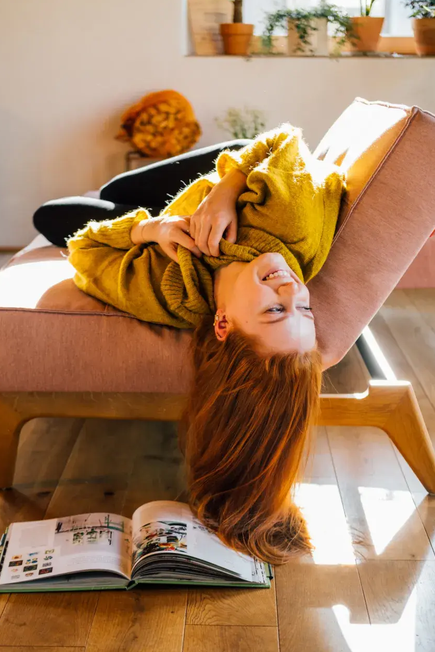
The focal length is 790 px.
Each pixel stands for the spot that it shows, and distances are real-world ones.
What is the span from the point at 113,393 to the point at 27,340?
23 centimetres

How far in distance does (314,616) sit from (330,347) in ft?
1.89

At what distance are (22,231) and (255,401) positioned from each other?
316 centimetres

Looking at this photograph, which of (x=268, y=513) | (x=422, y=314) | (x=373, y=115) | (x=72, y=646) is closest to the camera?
(x=72, y=646)

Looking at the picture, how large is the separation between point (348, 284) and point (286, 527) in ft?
1.79

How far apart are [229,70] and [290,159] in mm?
2645

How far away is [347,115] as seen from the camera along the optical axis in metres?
2.23

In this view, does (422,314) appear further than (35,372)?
Yes

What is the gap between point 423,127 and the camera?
1690 mm

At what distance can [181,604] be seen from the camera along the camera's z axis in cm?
147

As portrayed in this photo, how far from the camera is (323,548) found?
1.65 metres

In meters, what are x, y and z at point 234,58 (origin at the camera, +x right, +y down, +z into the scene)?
(0.09, -1.40, 4.15)

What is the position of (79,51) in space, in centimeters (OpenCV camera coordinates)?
(-72, -143, 412)

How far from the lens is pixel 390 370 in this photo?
6.38 feet

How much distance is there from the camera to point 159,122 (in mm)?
3953

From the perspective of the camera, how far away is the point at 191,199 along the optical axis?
6.24ft

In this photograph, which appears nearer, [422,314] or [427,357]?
[427,357]

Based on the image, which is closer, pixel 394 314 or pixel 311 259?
pixel 311 259

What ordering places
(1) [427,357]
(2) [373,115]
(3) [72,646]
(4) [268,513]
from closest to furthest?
(3) [72,646] → (4) [268,513] → (2) [373,115] → (1) [427,357]

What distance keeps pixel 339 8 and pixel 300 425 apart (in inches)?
130

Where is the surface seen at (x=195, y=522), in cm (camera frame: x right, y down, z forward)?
(-5, 41, 161)

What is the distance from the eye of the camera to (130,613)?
1.44 metres

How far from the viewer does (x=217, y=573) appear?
1.52 meters
